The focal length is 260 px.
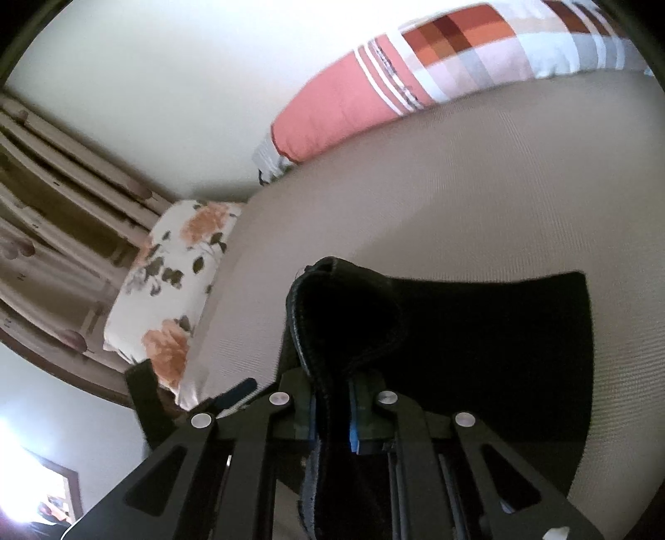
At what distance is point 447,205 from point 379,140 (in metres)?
0.234

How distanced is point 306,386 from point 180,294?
66.5 centimetres

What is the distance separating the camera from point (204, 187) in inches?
35.38

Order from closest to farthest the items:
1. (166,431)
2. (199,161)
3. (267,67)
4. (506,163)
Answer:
(166,431) → (506,163) → (267,67) → (199,161)

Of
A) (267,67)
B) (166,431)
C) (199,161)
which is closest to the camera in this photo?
(166,431)

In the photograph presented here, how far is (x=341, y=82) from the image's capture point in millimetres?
376

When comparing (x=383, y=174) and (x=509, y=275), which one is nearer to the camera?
(x=509, y=275)

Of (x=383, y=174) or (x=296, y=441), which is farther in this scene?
(x=383, y=174)

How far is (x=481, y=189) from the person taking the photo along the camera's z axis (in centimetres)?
23.4

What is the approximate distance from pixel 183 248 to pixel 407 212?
0.676 m

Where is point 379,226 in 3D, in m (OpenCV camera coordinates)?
(0.066, -0.065, 0.317)

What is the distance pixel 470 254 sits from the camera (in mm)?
216

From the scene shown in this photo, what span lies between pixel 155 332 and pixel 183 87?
696mm

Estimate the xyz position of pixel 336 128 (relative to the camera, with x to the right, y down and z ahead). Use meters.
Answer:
(0.017, -0.310, 0.463)

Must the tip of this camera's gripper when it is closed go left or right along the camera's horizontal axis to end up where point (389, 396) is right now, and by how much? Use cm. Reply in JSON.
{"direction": "right", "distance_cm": 1.9}

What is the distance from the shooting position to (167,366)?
534 millimetres

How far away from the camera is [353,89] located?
0.371 m

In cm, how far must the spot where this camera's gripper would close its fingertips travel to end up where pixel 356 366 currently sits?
4.0

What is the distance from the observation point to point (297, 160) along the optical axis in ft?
1.923

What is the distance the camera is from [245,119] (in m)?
0.577

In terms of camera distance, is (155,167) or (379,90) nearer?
(379,90)

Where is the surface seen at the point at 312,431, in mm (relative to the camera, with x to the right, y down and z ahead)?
(-5, 47, 66)

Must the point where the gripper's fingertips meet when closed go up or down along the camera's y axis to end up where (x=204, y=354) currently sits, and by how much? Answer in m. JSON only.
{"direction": "down", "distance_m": 0.136}

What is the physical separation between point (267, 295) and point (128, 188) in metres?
0.932

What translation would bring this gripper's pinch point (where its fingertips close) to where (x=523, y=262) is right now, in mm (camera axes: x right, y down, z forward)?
(171, -49, 46)

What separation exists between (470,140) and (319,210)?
0.276m

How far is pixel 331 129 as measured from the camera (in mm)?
471
